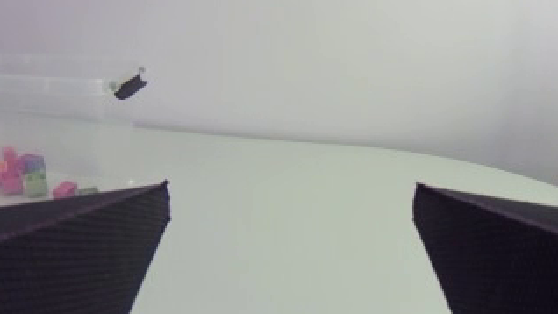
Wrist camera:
Q1. Guess how far the surface at (121, 135) is from the lens. In inches, please. Digits only.
A1. 18

Q2. What's the depth to the surface at (404, 167) in inches? Digits only.
A2. 28

Q3. Along the optical axis, what's the offset from the surface at (51, 64) to the surface at (369, 57) in inches? Digits only.
A3. 9

Q4. What's the length of the vector from the surface at (51, 64) to the surface at (121, 135) in inches? Digits only.
A4. 8

Q5. distance the surface at (300, 137) and the surface at (369, 57)
In inches, please. Digits only.
A5. 9

Q6. Compared with the surface at (216, 221), is the surface at (388, 192) closer to the camera?
A6. nope

Q7. I want to know how far the surface at (300, 137) is from the camera. In inches, please. Digits only.
A7. 33

Q8. Estimate how far the surface at (216, 221) lies from the surface at (404, 167) in the physical scene. In inches, please. Digits only.
A8. 15

